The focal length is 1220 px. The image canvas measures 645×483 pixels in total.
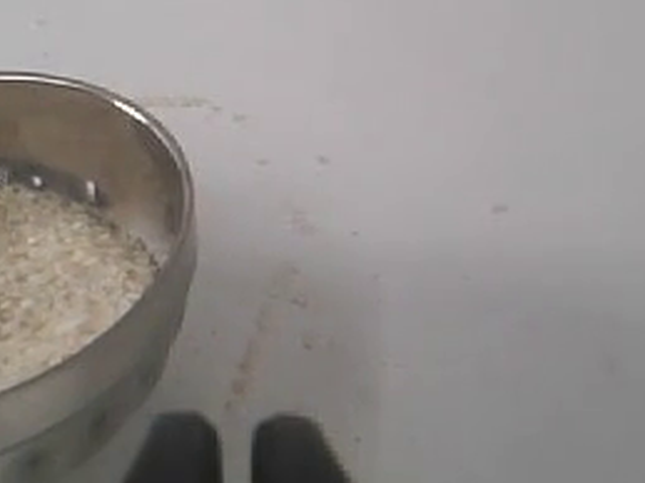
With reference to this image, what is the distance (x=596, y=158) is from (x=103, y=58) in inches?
7.68

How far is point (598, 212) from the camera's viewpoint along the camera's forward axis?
39.9 centimetres

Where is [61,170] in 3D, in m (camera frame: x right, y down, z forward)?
(-0.076, -0.021, 0.352)

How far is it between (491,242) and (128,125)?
0.409 ft

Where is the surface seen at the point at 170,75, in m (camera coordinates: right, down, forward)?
(-0.059, -0.064, 0.472)

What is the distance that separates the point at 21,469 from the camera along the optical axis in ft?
0.884

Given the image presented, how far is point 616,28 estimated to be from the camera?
1.590 ft

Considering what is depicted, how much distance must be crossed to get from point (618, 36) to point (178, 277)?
0.258 m

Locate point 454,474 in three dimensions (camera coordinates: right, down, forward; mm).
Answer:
(33, 59, 321)

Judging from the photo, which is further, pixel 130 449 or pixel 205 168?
pixel 205 168

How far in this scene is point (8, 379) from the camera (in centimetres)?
28.0

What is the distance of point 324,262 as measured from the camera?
0.385m

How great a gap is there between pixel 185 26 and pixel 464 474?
251mm

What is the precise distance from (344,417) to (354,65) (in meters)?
0.178

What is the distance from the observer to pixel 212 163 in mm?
426

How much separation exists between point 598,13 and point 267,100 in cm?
14.0

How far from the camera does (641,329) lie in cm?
35.8

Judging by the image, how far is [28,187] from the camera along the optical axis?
13.78 inches

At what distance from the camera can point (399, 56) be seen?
0.475 metres
